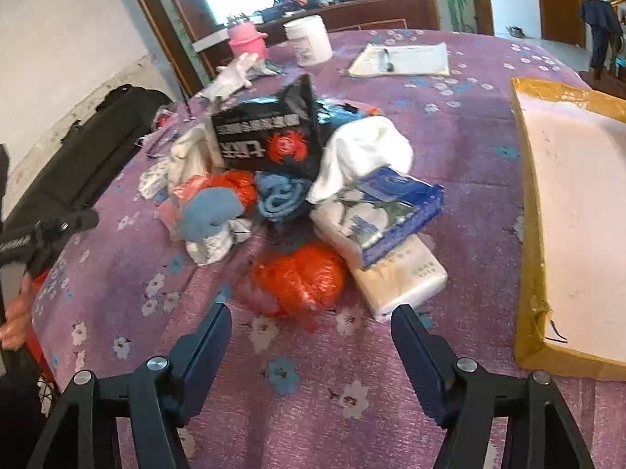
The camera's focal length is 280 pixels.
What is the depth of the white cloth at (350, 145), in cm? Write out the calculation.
Real size: about 3.8 cm
Opposite edges: (343, 124), (360, 177)
Apparent size = sqrt((360 - 343)^2 + (177 - 124)^2) = 56 px
Distance = focal length * real size / apparent size = 280 * 3.8 / 56 = 19.0 cm
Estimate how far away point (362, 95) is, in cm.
34.5
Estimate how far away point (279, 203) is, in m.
0.199
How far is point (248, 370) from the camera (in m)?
0.163
